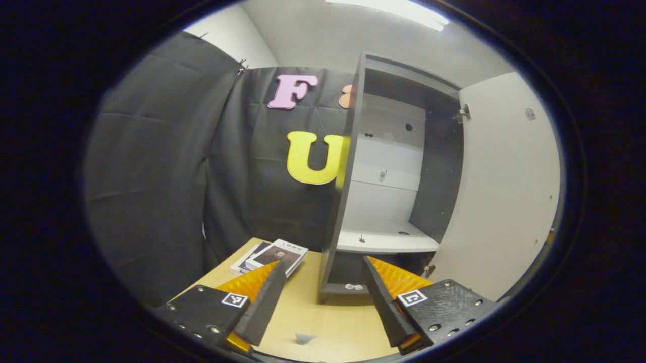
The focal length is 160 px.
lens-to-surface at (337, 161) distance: 87.3 centimetres.
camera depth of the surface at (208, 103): 69.7 centimetres.
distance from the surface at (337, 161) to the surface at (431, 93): 62.1 centimetres.
